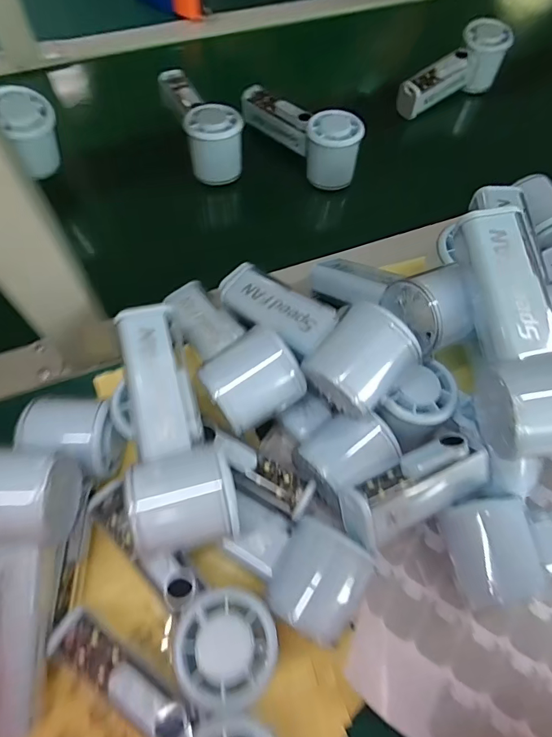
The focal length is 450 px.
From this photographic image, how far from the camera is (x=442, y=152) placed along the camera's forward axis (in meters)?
0.80

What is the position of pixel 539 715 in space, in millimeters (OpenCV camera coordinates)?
(167, 219, 283)

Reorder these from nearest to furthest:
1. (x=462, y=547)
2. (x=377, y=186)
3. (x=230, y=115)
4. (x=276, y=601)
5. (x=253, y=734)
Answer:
(x=253, y=734), (x=276, y=601), (x=462, y=547), (x=230, y=115), (x=377, y=186)

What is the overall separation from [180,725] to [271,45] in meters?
1.12

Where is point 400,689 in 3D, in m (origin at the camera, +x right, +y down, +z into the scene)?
(0.079, 0.203, 0.284)

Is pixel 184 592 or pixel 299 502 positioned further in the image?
pixel 299 502

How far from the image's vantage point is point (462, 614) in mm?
306

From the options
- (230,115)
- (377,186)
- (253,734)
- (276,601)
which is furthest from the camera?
(377,186)

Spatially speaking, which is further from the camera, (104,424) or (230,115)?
(230,115)

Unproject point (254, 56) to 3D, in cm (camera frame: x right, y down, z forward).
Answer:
(-4.6, -66.6, 95.7)

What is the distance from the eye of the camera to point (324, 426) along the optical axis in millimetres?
327

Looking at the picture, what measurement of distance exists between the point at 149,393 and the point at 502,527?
0.24 metres

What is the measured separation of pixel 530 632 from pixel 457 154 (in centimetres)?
74.5

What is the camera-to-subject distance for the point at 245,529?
11.62 inches

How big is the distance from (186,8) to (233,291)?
519mm

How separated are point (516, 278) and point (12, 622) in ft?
1.16

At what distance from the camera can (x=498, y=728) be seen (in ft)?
0.92

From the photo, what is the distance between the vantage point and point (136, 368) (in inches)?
11.29

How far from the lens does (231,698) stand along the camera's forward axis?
0.774 feet

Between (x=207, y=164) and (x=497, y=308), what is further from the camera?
(x=207, y=164)

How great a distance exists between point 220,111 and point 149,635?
460mm

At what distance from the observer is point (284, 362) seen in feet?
0.95

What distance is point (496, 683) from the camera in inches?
11.37
